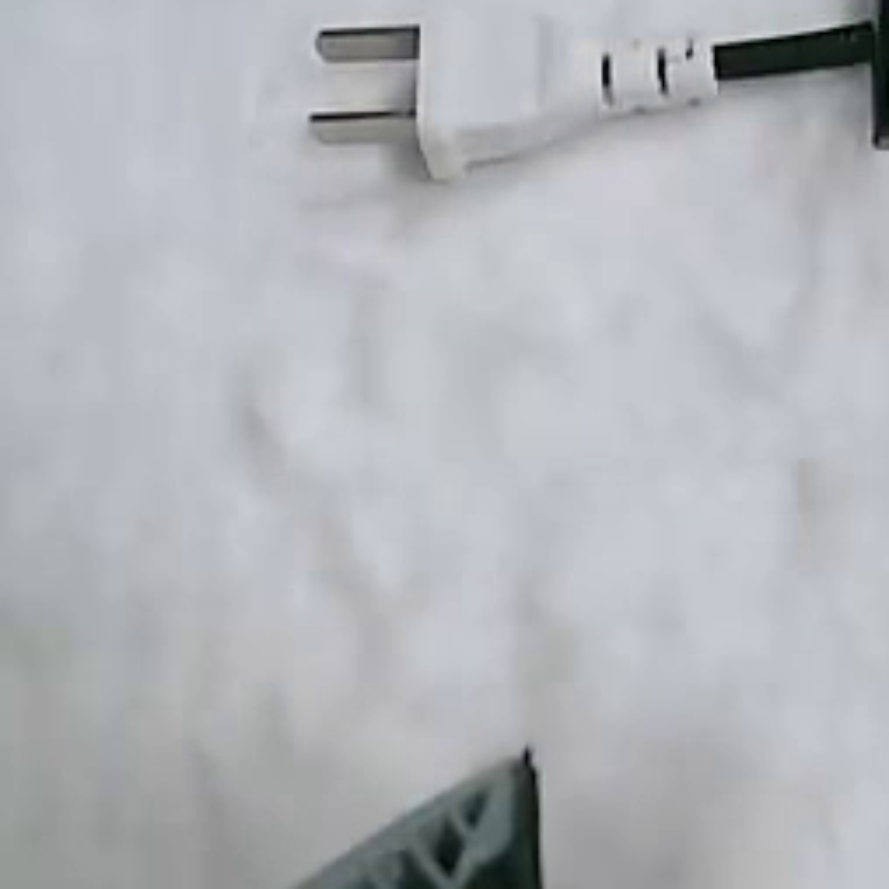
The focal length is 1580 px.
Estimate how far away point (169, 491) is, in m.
0.205
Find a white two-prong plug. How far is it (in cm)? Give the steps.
Position in the image: (509, 85)
Edge pixels: (314, 115), (713, 58)
Size in pixels = √((713 - 314)² + (115 - 58)²) = 403 px
Physical size ≈ 5.6 cm
Depth = focal length · physical size / size in pixels = 1580 · 5.6 / 403 = 22.0 cm
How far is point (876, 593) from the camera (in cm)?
18.1
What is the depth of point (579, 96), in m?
0.203
